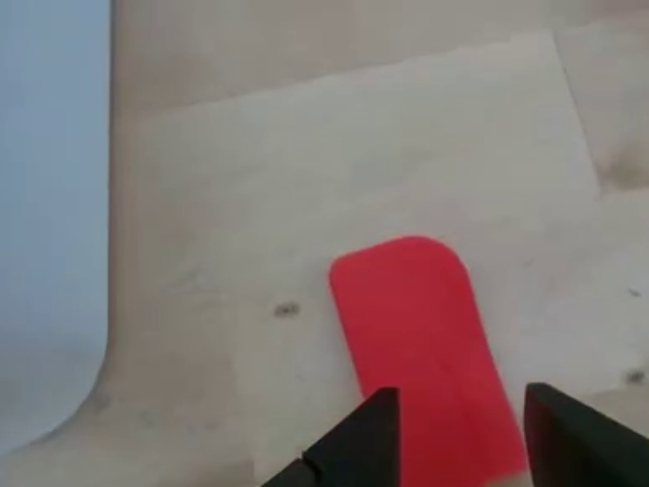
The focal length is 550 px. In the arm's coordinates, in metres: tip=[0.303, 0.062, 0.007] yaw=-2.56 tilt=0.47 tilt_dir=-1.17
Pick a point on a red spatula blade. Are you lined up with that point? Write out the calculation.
Red spatula blade: pixel (425, 366)
Spot straight below the gripper: (445, 400)
Error right in the image ≈ -0.004 m
Error up in the image ≈ 0.008 m
Image right, in the arm's axes = (cos(yaw), sin(yaw)) = (cos(-2.56), sin(-2.56)) = (-0.836, -0.549)
Image up, in the arm's axes = (-sin(yaw), cos(yaw)) = (0.549, -0.836)
Move = error right * image right + error up * image up = -0.004 * (-0.836, -0.549) + 0.008 * (0.549, -0.836) = (0.008, -0.004) m
New position = tip + move = (0.303, 0.062) + (0.008, -0.004) = (0.311, 0.058) m
Length of the move = sqrt(0.008^2 + (-0.004)^2) = 0.009 m
Lined up (within 0.02 m)? 0.009 < 0.02, so yes
